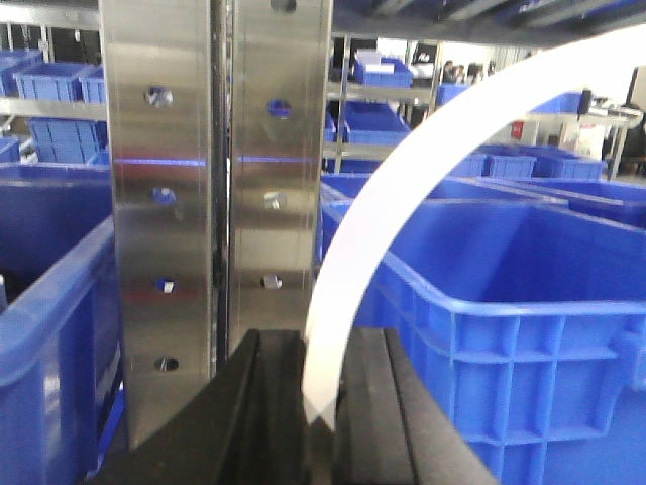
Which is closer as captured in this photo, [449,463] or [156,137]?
[449,463]

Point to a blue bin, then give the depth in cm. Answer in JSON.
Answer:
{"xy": [505, 344], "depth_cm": 27.7}

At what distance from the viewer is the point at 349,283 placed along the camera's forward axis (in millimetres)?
105

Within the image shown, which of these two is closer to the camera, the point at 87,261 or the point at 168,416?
the point at 87,261

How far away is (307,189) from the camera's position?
27.1 centimetres

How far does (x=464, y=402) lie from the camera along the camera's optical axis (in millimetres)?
280

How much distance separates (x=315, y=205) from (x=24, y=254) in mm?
464

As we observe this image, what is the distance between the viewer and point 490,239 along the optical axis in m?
0.713

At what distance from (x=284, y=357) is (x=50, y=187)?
0.582m

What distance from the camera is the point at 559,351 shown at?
0.920 feet

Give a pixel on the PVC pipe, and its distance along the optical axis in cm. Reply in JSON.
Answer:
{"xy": [399, 191], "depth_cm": 10.3}

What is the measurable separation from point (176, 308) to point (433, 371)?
0.153 m

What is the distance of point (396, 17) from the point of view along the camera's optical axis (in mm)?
991

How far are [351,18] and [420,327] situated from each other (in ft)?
2.674

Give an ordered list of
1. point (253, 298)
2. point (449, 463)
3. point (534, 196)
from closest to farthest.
1. point (449, 463)
2. point (253, 298)
3. point (534, 196)

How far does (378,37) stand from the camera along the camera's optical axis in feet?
3.153

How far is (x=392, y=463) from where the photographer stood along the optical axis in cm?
7.1

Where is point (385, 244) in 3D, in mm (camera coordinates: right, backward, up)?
(15, -102, -5)

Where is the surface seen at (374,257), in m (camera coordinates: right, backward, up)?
(0.013, -0.105, -0.008)
